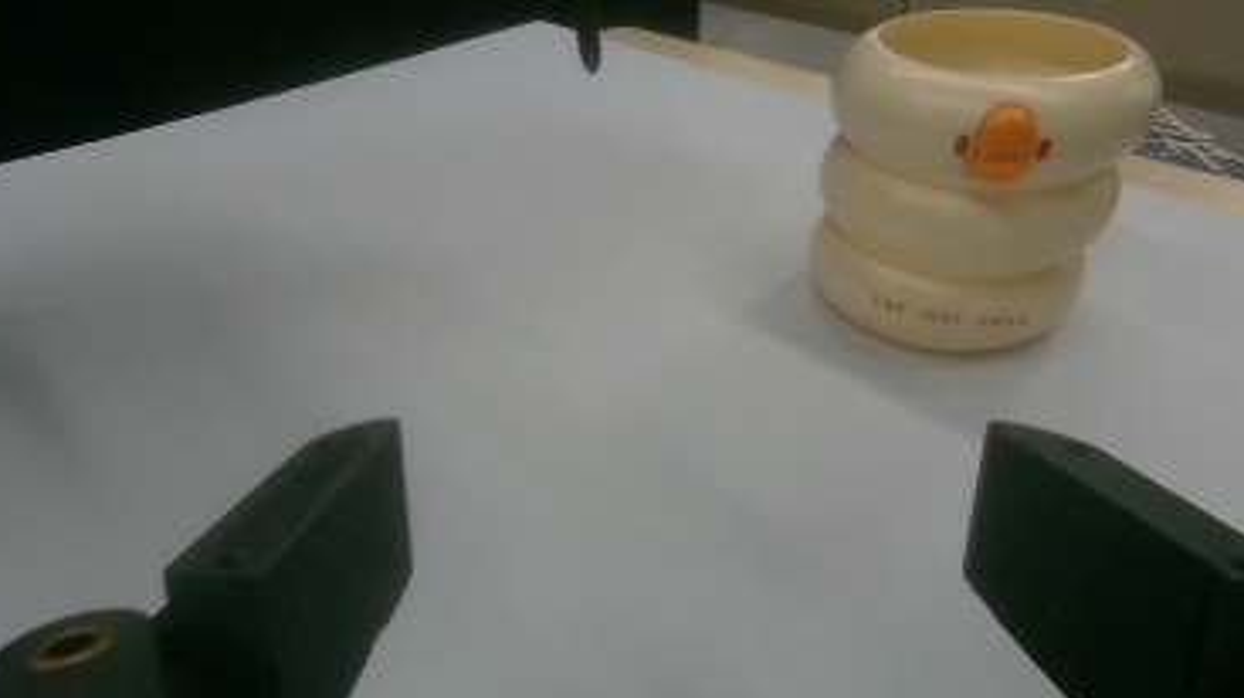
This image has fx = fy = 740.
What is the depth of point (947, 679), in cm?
18.3
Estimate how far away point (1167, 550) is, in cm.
6.4
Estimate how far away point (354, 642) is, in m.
0.08
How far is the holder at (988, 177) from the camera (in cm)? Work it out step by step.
Real size ≈ 9.7 cm
Opposite edges: (826, 159), (1118, 199)
Apparent size = sqrt((1118 - 826)^2 + (199 - 159)^2) = 295 px
Distance = focal length * real size / apparent size = 740 * 9.7 / 295 = 24.3 cm
